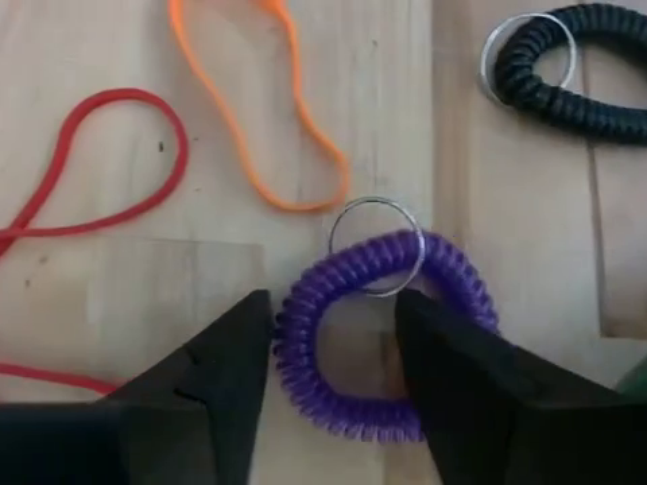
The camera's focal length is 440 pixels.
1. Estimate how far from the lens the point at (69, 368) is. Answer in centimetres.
Around 10.0 centimetres.
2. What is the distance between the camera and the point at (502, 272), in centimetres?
About 11.3 centimetres.
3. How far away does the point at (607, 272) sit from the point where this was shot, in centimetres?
It's roughly 11.5 centimetres from the lens.
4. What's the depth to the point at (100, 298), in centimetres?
10.3 centimetres, roughly.
